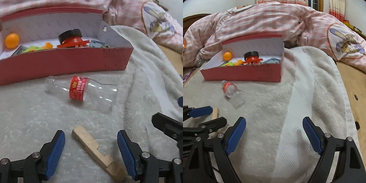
(1) Quick sanity check: the slanted wood block at column 97, row 154 more than 230 mm out from the camera? Reply YES or NO.
Solution: NO.
(2) In this image, which is closer: the surface at column 17, row 168 or the surface at column 35, row 121?
Solution: The surface at column 17, row 168.
(3) is the surface at column 97, row 118 closer than 180 mm to the camera
Reply YES or NO.
Solution: YES.
(4) Next, the distance between the surface at column 17, row 168 and the slanted wood block at column 97, row 154.
Solution: 77 mm.
(5) Give me the range from the camera to the surface at column 118, row 27.
Solution: 348 mm.
(6) Please compute the straight-line distance between the surface at column 152, row 49 and the surface at column 171, row 71.
Solution: 95 mm.
(7) From the camera, how far is the surface at column 152, row 49?
Solution: 305 mm.
(8) Which is farther away in this picture, the surface at column 171, row 71 or the surface at column 61, row 117?
Solution: The surface at column 171, row 71.
